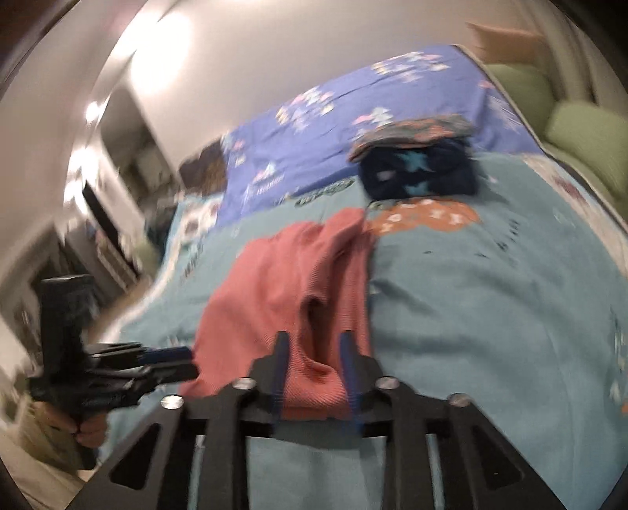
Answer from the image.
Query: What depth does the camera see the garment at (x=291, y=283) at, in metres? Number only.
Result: 0.198
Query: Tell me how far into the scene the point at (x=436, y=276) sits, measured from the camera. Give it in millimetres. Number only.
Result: 200
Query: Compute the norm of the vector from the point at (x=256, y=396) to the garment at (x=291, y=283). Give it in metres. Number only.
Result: 0.129
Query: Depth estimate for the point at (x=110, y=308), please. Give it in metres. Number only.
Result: 3.092
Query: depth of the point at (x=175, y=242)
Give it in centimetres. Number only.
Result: 116.2
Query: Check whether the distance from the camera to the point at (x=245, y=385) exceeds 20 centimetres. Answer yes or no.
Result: no
